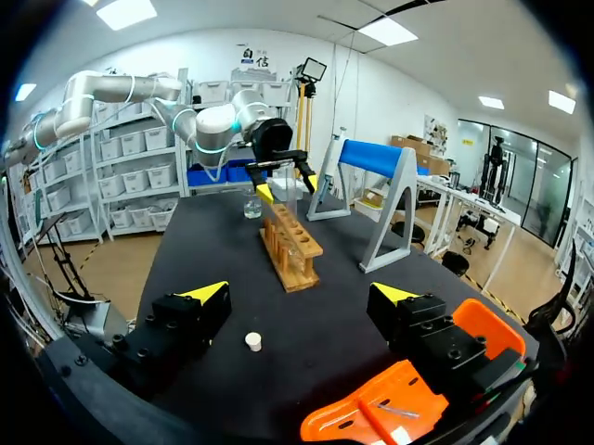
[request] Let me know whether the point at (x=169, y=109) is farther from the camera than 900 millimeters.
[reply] No.
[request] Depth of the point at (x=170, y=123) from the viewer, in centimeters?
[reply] About 50.5 centimeters.
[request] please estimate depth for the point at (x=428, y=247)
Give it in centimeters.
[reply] About 172.1 centimeters.
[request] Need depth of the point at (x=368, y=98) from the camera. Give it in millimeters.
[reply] About 2697 millimeters.
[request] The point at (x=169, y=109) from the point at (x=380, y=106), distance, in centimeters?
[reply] About 334.7 centimeters.
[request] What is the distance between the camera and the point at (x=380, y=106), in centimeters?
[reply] About 282.3 centimeters.
